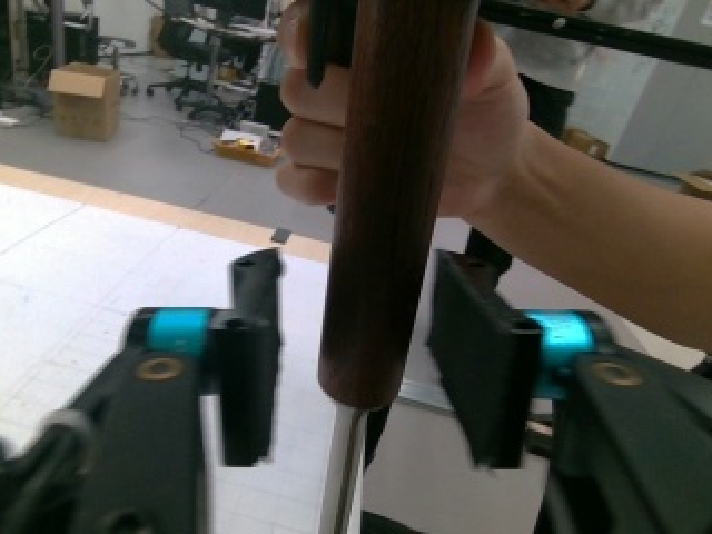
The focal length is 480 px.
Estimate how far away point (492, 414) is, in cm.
8.1
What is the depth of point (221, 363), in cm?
8.3
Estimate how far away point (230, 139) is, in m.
3.136
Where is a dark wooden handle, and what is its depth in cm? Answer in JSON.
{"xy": [412, 32], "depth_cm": 7.3}
